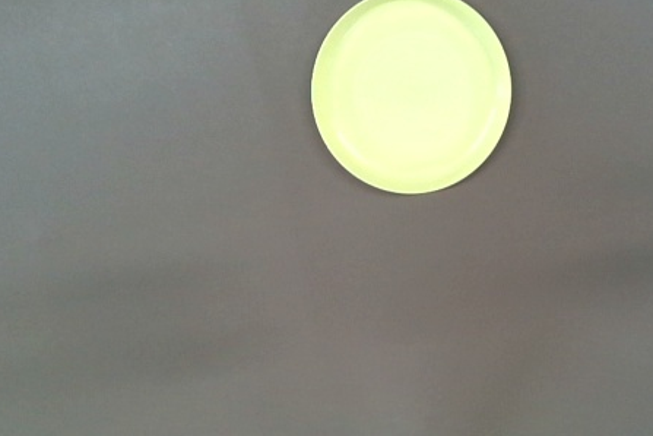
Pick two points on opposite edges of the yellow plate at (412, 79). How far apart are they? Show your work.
True span ≈ 18.4 cm
Edge pixels: (311, 89), (510, 89)
Span in pixels = 510 - 311 = 199 px
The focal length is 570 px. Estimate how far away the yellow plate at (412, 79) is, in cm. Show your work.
Depth = focal length * true span / span in pixels = 570 * 18.4 / 199 = 52.7 cm
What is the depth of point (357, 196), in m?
0.572
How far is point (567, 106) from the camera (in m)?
0.535
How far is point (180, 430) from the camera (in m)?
0.671
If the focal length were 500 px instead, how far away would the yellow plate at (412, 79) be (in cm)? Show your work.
Depth = focal length * true span / span in pixels = 500 * 18.4 / 199 = 46.2 cm
